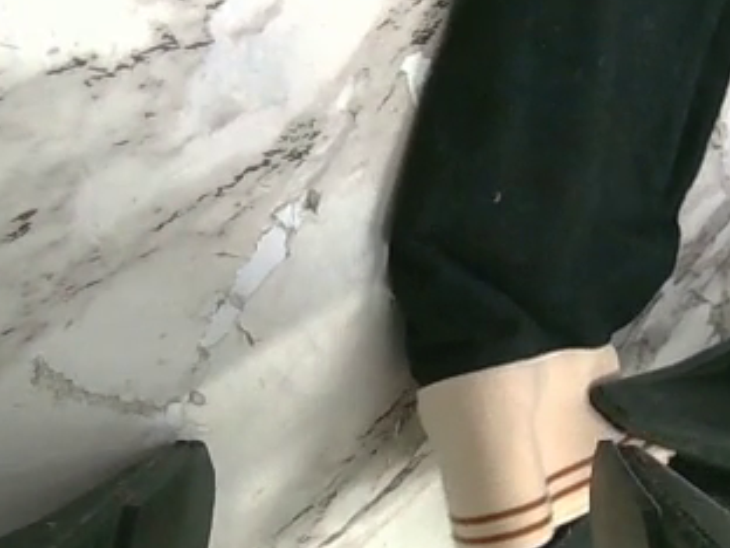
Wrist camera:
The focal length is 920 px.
**Question:** How distant is the point at (x=452, y=244) from the point at (x=349, y=282) (m)? Digits only.
**Answer:** 0.021

**Question:** Where along the depth axis is the point at (x=452, y=244), counting from the camera (m)? Digits only.
**Answer:** 0.171

**Question:** Compared with the point at (x=24, y=411), is the point at (x=696, y=422) closer to the camera? Write 1 for yes and 0 for no.
**Answer:** 0

**Question:** What's the camera depth reading for the point at (x=349, y=282) (m)? Digits only.
**Answer:** 0.167

**Question:** The point at (x=380, y=415): more than 0.12 m from the lens or not? Write 1 for yes and 0 for no.
**Answer:** 1

**Question:** Camera-to-point at (x=595, y=115) range (m)? Digits only.
**Answer:** 0.179

**Question:** From where this photo was taken, how far away is the point at (x=396, y=317) (m)? Digits only.
**Answer:** 0.182

**Question:** If you stretched a string from the point at (x=696, y=422) straight to the point at (x=24, y=411), how long would it be (m)? Digits only.
**Answer:** 0.150

